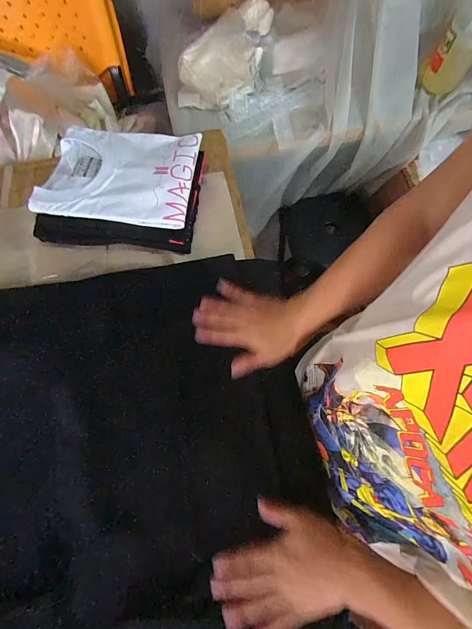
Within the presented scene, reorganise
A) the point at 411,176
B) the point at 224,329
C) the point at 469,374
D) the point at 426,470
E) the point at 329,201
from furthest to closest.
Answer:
the point at 329,201 > the point at 411,176 > the point at 224,329 > the point at 426,470 > the point at 469,374

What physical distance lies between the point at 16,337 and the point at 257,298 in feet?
1.34

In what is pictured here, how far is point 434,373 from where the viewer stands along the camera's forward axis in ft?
0.69

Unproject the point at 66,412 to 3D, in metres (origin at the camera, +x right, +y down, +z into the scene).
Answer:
(-0.259, 0.150, 0.471)

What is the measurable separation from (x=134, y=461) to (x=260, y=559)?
0.21 m

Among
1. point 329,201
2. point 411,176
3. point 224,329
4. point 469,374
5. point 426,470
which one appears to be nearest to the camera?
point 469,374

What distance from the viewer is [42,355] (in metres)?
0.50

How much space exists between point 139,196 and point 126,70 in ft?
2.19

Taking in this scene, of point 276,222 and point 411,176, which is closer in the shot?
point 411,176

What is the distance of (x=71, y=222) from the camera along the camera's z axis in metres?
0.53

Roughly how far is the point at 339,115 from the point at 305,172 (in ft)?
0.56

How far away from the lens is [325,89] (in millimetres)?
818

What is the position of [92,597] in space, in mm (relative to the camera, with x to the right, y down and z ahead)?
(-178, 348, 381)

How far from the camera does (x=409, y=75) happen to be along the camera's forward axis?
0.82 metres

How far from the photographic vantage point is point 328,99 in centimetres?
82.8

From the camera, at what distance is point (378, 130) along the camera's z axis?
2.631 ft

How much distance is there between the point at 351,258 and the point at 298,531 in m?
0.35

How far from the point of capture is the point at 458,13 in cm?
70.8

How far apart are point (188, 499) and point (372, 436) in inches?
10.70

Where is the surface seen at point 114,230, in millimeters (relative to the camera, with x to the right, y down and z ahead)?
(-215, -149, 544)

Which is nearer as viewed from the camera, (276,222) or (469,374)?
(469,374)

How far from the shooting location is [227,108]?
2.581ft

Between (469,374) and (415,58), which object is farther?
(415,58)
